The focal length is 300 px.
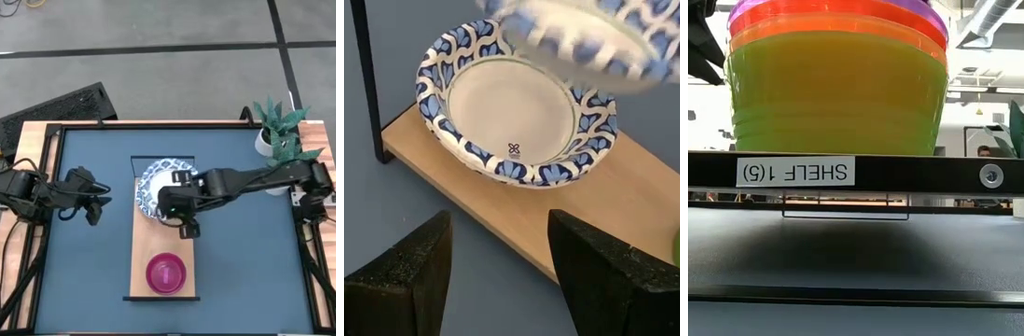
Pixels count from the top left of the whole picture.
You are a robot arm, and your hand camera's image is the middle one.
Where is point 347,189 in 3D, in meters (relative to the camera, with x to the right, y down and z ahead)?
(-0.156, 0.021, 0.269)

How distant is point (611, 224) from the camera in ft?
1.037

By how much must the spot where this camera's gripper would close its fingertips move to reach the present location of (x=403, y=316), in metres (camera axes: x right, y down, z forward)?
(-0.015, 0.007, -0.058)

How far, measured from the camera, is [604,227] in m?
0.312

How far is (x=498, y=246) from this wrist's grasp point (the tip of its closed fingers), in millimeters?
192

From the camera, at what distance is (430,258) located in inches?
2.73

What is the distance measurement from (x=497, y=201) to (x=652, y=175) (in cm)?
19.4

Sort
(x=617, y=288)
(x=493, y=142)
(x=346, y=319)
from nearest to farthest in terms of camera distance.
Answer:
(x=346, y=319), (x=617, y=288), (x=493, y=142)

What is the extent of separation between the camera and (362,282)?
0.055 m

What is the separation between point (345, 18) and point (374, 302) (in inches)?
17.13

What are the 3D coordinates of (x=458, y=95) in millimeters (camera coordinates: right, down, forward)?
(-56, -74, 308)

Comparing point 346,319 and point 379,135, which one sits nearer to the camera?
point 346,319

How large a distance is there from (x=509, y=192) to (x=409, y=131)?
0.376ft

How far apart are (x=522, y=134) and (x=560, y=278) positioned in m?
0.240

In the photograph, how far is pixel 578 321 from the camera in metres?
0.087

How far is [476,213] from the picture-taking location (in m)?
0.269

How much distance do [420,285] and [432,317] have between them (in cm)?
1.7

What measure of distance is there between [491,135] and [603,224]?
14.3 cm

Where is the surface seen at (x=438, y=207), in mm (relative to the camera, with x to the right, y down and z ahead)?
(-73, 39, 293)

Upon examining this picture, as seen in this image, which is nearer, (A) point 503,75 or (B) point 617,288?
(B) point 617,288

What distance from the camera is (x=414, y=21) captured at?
0.408m

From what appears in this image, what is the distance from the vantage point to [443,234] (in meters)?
0.083

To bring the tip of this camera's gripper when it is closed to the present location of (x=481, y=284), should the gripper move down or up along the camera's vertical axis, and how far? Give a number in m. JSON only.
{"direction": "down", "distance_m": 0.085}

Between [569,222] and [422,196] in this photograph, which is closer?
[569,222]

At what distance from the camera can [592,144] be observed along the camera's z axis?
0.289 meters

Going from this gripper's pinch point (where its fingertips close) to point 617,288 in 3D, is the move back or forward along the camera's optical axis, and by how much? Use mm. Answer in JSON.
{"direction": "back", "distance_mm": 42}

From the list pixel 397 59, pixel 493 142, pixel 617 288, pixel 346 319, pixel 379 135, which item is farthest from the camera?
pixel 397 59
